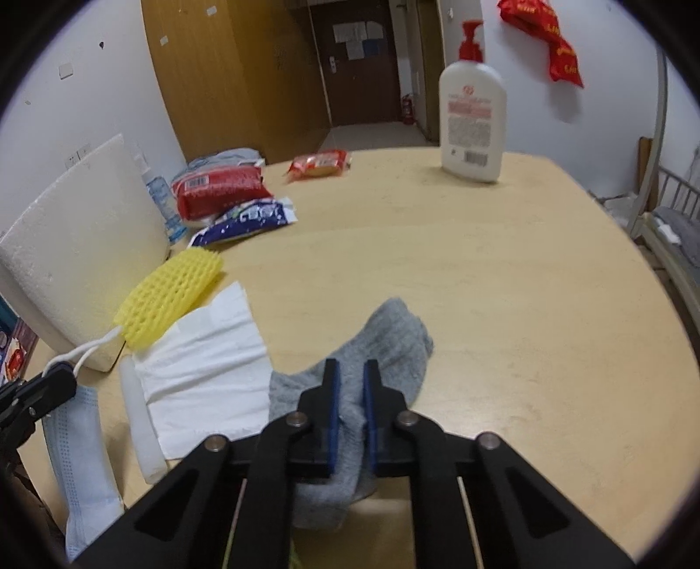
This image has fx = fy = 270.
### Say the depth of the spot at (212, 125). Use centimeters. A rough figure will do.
~123 cm

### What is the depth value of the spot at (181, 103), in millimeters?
~1075 mm

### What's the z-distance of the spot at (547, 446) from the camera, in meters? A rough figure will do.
~0.10 m

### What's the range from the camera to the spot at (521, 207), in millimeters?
~235 mm

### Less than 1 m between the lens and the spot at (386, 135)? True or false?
false

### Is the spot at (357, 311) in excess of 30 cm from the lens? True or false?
false

